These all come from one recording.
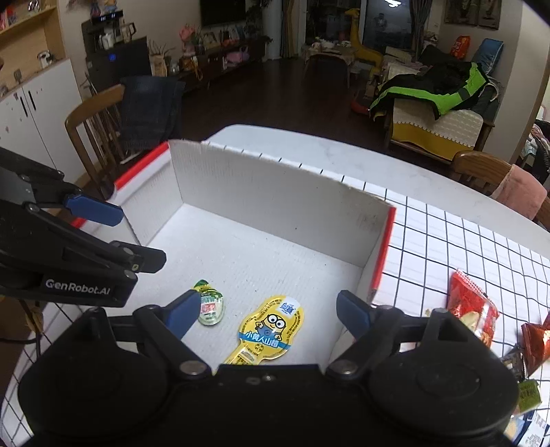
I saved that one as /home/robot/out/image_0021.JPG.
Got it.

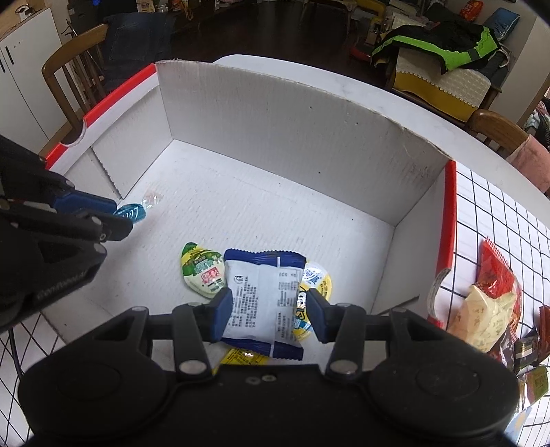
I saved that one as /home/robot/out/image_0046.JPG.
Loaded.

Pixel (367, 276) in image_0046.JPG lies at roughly 8.6 in from the camera.
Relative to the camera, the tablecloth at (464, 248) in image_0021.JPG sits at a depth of 12.5 in.
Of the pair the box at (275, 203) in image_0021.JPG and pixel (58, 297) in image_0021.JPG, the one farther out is the box at (275, 203) in image_0021.JPG.
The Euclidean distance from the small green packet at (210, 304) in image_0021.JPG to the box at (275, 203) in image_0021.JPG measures 5.3 in.
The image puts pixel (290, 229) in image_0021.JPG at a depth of 12.2 in.
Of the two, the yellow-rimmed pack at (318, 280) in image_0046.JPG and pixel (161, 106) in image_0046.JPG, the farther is pixel (161, 106) in image_0046.JPG.
